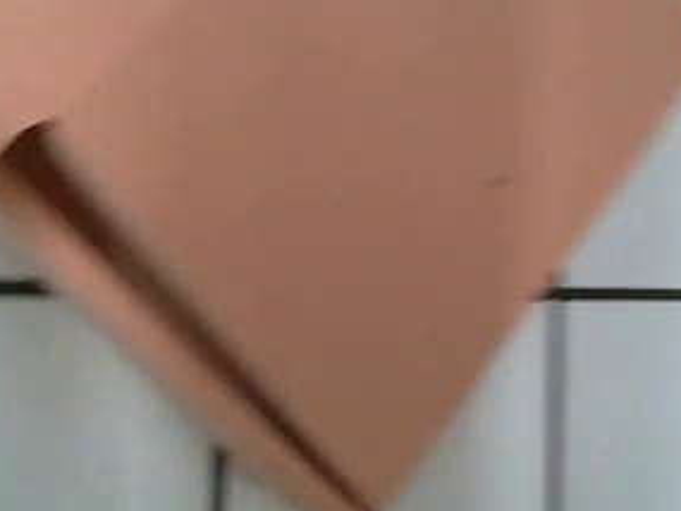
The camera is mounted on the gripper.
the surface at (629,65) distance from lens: 9 in
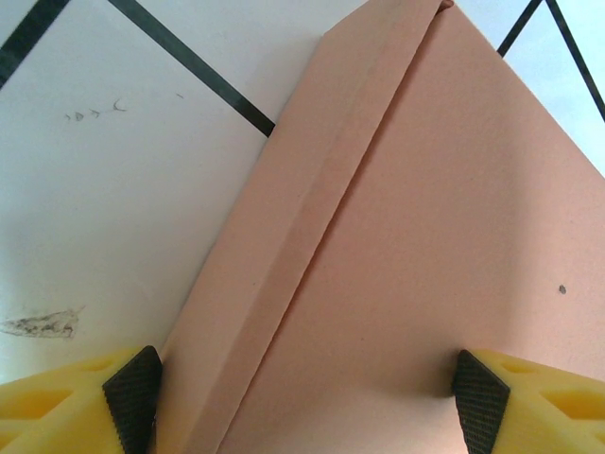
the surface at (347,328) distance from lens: 3 in
